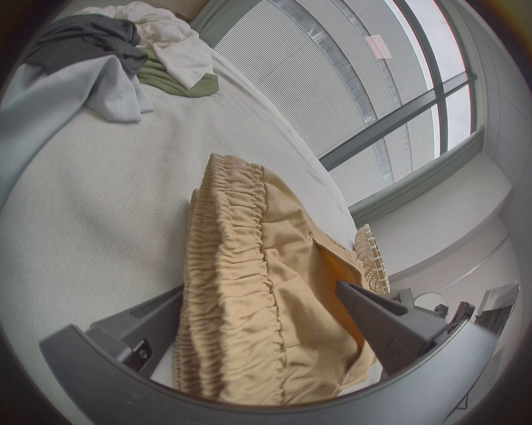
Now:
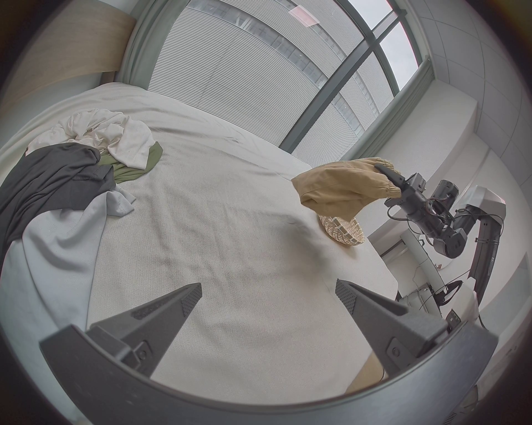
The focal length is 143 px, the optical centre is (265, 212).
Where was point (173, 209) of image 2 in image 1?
[209, 157]
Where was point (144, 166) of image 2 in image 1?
[189, 85]
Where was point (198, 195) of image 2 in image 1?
[252, 159]
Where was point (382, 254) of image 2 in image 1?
hidden
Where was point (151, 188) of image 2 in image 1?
[186, 112]
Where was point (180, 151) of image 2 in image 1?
[238, 103]
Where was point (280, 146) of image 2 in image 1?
[320, 160]
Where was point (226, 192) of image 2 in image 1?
[283, 175]
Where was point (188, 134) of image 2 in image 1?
[248, 96]
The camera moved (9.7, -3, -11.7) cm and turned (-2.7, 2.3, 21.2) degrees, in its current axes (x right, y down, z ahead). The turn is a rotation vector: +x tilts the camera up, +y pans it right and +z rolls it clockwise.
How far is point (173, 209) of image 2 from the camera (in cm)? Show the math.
Match in image 1: (209, 157)
Lens distortion: too large to triangulate
Depth by eye ≈ 24.0 cm
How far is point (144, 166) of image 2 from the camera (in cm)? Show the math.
Match in image 1: (189, 85)
Lens distortion: too large to triangulate
Depth by eye ≈ 24.1 cm
